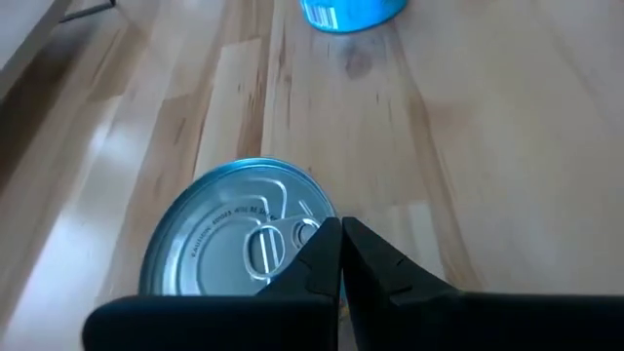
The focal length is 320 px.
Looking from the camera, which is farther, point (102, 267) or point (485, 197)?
point (102, 267)

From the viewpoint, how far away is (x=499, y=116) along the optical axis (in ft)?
0.54

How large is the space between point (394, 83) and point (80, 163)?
9.06 inches

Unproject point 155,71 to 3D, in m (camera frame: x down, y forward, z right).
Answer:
(-0.092, 0.270, -0.137)

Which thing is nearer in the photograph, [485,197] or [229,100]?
[485,197]

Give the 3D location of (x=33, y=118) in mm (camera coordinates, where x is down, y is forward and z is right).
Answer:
(-54, 281, -252)

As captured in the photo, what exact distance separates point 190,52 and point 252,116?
113 millimetres

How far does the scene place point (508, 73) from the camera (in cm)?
17.7

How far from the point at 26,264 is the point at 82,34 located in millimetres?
277

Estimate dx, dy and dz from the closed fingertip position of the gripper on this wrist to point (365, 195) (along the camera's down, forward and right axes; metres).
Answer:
(-0.010, 0.050, 0.016)

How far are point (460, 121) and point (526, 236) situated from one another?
67mm

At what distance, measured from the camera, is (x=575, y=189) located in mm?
136

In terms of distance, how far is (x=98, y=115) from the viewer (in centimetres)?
25.7

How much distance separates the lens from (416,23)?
217mm

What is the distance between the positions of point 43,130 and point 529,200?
354mm

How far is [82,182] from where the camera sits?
21.9cm

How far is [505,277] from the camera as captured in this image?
12.6 centimetres

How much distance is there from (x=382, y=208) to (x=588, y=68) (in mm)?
134

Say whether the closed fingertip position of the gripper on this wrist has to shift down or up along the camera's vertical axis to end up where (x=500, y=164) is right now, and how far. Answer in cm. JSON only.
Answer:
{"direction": "up", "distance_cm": 2.6}

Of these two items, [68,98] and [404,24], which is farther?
[68,98]

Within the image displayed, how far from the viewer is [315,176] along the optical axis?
0.17 metres

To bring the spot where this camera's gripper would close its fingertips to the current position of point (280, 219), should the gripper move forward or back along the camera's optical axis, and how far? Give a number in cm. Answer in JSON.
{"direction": "forward", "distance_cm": 2.4}

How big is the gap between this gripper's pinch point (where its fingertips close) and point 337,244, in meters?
0.03

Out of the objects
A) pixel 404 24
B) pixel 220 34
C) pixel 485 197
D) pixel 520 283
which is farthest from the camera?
pixel 220 34

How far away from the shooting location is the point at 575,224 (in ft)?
0.42

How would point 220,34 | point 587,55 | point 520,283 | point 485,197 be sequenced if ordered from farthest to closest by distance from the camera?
1. point 220,34
2. point 587,55
3. point 485,197
4. point 520,283

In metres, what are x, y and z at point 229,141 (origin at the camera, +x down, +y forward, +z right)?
(-0.024, 0.204, -0.055)
